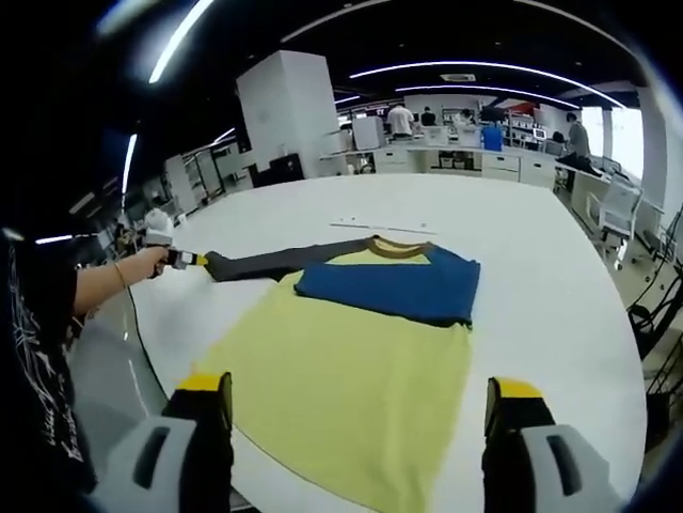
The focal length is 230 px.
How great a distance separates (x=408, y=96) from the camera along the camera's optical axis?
4882 mm

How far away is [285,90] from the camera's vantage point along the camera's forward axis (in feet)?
6.863

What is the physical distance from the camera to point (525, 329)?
234 mm

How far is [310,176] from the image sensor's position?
2.765 m

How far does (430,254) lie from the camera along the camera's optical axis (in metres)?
0.405

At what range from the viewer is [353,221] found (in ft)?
1.983

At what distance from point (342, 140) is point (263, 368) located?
2.716 m

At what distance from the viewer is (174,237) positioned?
1.059m

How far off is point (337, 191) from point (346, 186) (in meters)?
0.073

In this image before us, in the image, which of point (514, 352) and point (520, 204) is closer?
point (514, 352)

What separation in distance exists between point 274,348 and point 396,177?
911 mm

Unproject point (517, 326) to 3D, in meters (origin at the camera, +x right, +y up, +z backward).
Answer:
(0.222, -0.071, -0.243)

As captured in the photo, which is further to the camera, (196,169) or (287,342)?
(196,169)

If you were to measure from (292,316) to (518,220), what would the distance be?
591mm

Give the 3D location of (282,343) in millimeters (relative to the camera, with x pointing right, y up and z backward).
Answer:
(-103, -99, -300)

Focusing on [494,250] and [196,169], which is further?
[196,169]

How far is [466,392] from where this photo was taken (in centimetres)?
19.5

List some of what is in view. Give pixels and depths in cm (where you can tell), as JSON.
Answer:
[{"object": "blue sleeve", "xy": [390, 286], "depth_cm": 35.4}, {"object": "shirt", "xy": [342, 374], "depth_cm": 24.7}, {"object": "thin strip", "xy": [382, 226], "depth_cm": 55.2}, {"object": "table", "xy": [555, 278]}, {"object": "dark sleeve", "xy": [278, 260], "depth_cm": 49.2}]
